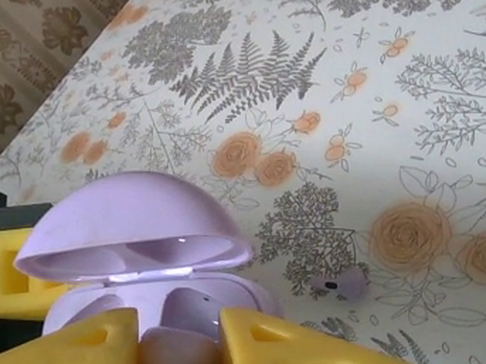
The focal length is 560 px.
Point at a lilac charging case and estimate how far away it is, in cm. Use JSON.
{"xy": [145, 237], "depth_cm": 9.6}
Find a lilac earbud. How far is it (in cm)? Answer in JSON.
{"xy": [349, 285], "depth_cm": 27.0}
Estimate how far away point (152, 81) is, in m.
0.552
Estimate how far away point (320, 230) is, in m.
0.318
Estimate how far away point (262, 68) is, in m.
0.451
